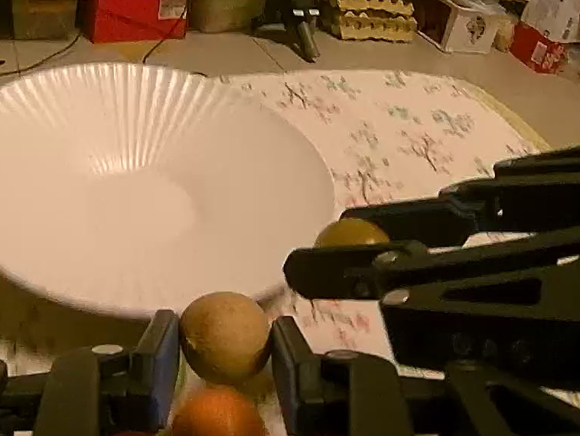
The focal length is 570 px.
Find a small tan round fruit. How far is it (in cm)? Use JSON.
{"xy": [224, 336], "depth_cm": 14.6}
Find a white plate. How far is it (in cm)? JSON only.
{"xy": [27, 162], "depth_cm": 30.9}
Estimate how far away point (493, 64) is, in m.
1.649
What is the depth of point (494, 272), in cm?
13.0
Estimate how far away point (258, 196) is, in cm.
32.7
